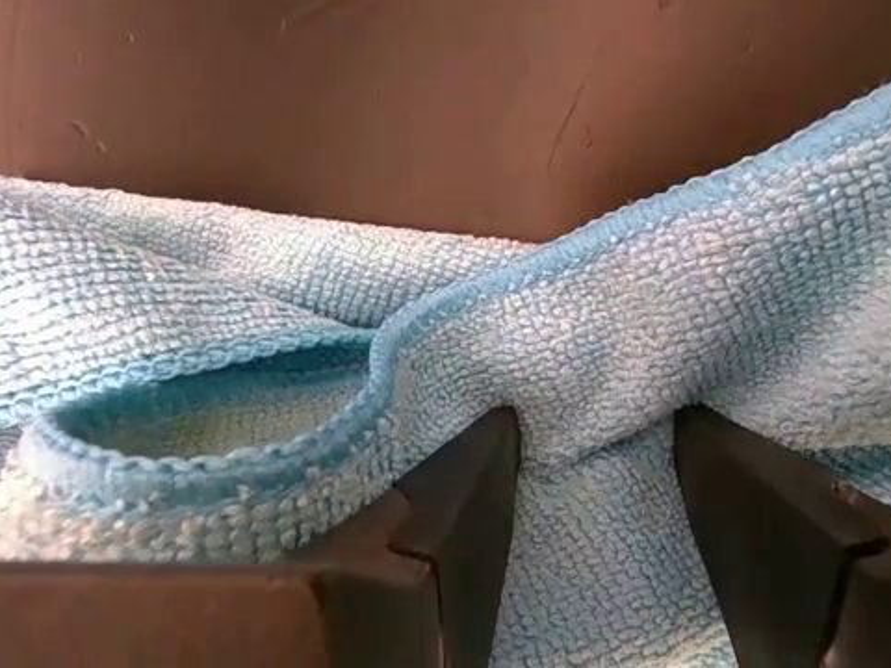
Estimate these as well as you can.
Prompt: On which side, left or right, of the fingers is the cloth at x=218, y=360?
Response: left

